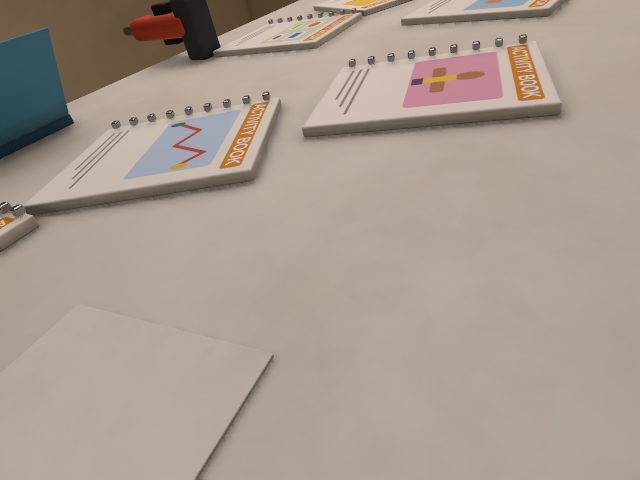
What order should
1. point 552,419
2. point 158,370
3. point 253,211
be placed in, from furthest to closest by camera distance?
1. point 253,211
2. point 158,370
3. point 552,419

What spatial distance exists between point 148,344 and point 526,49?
1.850ft

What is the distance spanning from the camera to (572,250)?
0.937 feet

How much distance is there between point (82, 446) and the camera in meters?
0.24

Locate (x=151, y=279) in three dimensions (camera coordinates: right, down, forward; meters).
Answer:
(-0.134, 0.032, 0.356)

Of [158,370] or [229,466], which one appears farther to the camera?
[158,370]

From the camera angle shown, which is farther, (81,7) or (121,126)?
(81,7)

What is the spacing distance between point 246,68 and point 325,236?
62.0 centimetres

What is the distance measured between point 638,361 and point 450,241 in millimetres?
132

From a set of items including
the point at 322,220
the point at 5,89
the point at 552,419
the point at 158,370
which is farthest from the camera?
the point at 5,89

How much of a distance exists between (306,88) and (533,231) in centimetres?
46.5

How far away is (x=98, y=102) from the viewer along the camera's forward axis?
887 millimetres

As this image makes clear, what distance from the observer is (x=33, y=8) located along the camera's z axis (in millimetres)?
2932

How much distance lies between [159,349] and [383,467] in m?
0.16

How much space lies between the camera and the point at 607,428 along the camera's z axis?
0.637 ft

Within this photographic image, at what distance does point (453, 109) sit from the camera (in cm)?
46.8

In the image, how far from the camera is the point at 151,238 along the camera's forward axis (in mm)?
409

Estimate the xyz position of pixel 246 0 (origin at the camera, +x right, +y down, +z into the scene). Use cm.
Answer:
(-72.4, -235.8, 439.8)

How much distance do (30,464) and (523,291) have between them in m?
0.29

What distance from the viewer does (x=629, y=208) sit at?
30.7cm

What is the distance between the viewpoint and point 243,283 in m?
0.33

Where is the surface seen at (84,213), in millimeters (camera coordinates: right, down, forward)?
(-254, -29, 482)

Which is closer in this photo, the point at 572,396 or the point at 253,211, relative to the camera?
the point at 572,396
